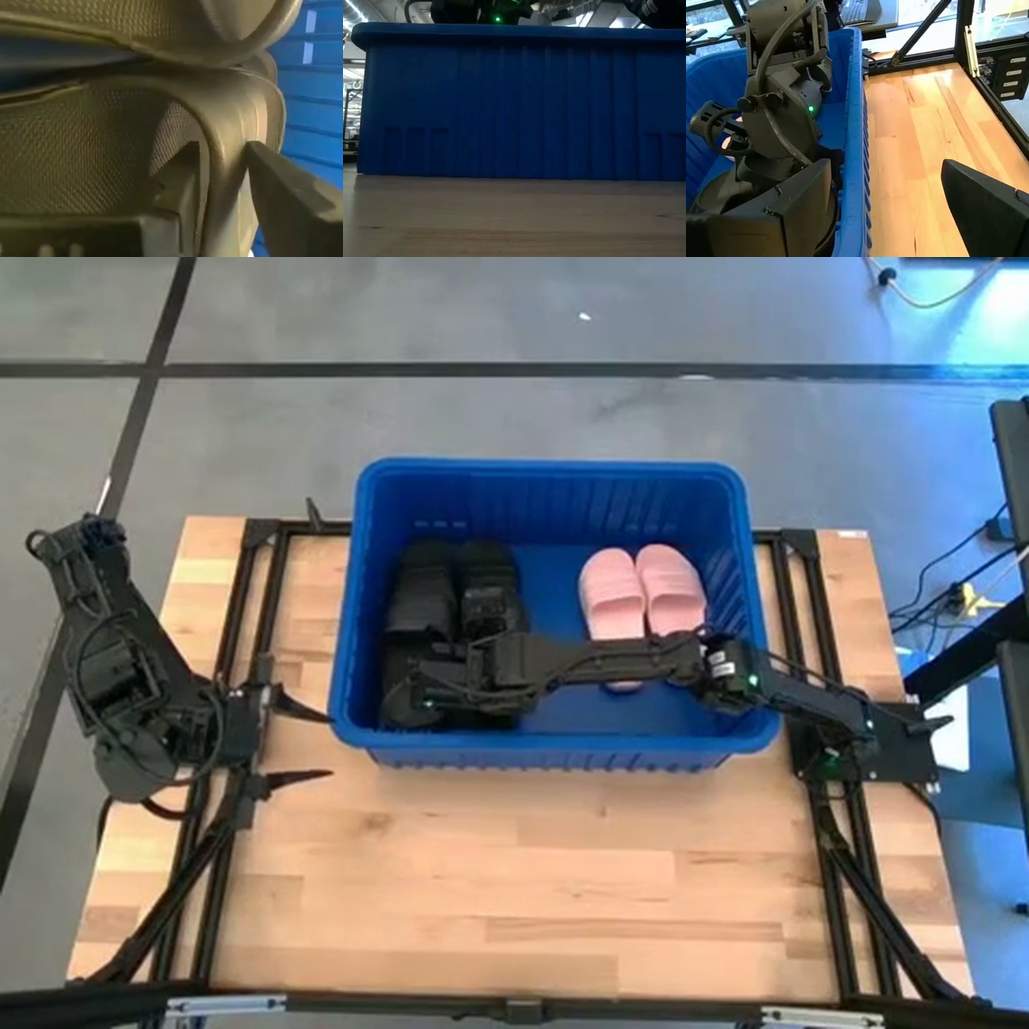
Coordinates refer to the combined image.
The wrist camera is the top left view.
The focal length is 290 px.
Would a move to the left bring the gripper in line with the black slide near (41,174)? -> Yes
